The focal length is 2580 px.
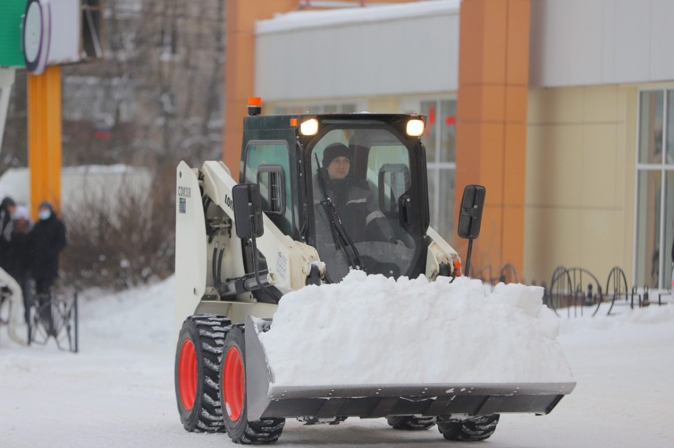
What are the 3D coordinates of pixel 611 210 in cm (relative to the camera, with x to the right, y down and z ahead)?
(417, -21, 3916)

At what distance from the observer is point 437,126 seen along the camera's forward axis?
4472cm

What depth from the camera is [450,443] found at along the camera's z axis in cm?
1869

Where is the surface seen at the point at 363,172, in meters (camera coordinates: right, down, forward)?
(0.19, -0.37, 18.59)

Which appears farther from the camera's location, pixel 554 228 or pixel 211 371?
pixel 554 228

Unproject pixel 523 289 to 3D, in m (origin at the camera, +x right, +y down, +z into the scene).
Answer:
(1.23, 0.43, 16.98)

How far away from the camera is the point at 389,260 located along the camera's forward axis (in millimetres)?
18469

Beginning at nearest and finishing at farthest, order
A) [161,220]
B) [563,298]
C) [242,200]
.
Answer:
[242,200], [563,298], [161,220]

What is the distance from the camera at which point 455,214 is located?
140ft

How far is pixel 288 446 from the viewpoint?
17.6 m

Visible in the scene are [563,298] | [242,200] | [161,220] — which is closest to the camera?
[242,200]

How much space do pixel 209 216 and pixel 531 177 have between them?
20701 millimetres

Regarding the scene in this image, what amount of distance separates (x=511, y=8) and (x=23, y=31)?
751cm

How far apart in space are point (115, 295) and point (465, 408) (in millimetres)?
28334

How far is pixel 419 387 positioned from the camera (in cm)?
1573

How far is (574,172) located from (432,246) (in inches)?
856

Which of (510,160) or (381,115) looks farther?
(510,160)

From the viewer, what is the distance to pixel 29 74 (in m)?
42.4

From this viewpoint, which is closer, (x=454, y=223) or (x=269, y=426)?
(x=269, y=426)

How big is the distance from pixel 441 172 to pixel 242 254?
79.8 feet

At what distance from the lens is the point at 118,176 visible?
58.0 m

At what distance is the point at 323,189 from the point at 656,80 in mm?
19675

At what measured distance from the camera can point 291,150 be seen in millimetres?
18219
